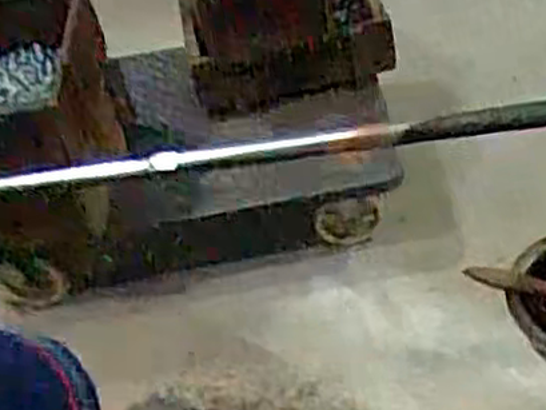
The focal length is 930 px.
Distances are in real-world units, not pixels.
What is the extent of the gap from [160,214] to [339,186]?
36.5cm

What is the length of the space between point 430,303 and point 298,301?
257 millimetres

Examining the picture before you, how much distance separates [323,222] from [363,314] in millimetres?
212

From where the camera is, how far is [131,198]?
6.103 ft

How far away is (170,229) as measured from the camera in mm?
1993

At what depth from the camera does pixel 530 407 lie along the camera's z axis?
1575 millimetres

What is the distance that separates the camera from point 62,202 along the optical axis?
6.368 ft

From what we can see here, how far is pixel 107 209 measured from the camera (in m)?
1.936

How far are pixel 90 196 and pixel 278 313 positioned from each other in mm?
443

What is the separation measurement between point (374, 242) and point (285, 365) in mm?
365

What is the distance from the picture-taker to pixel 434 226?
185.8cm

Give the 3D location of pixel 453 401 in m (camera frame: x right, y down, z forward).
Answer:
(0.321, 0.352, 1.634)

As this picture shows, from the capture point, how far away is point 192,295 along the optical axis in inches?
74.33

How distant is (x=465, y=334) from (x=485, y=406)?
158 millimetres

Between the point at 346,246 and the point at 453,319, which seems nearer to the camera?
the point at 453,319

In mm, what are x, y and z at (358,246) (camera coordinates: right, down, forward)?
(179, 87, 1937)

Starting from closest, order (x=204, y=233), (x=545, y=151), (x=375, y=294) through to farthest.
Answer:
1. (x=545, y=151)
2. (x=375, y=294)
3. (x=204, y=233)

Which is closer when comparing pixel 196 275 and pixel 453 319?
pixel 453 319

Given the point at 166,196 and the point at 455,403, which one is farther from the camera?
the point at 166,196

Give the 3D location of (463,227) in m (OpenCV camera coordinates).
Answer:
(0.383, 0.046, 1.835)

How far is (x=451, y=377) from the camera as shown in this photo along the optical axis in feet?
5.484

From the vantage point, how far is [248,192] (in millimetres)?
1841

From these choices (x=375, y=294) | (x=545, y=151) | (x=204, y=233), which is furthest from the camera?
(x=204, y=233)
